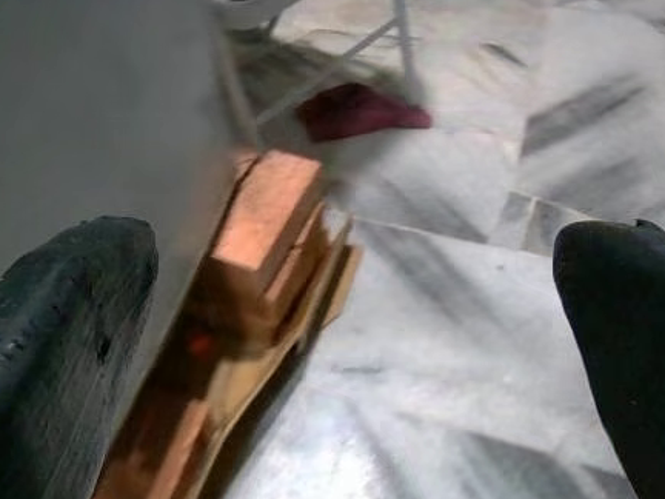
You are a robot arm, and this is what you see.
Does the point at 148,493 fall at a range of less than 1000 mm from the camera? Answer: yep
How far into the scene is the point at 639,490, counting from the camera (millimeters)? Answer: about 83 mm
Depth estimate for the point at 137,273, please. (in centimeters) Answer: about 9.3 cm
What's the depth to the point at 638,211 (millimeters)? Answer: about 1046 mm
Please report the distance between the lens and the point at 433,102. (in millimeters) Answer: about 1226 mm
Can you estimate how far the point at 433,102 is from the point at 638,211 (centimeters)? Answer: about 42.3 cm
